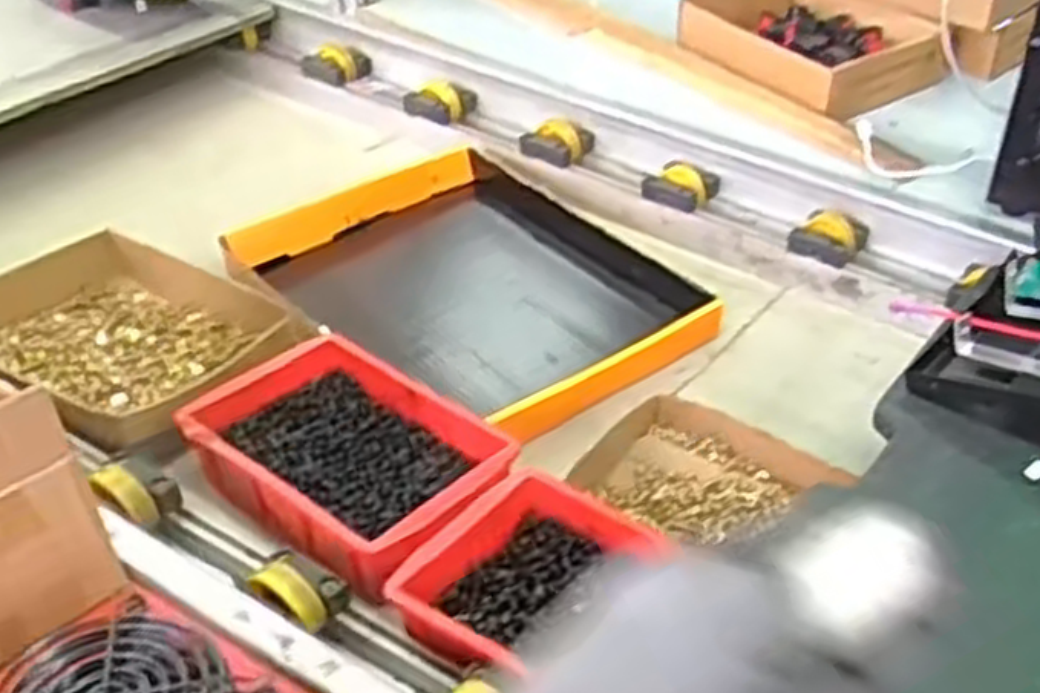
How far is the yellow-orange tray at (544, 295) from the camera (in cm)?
94.3
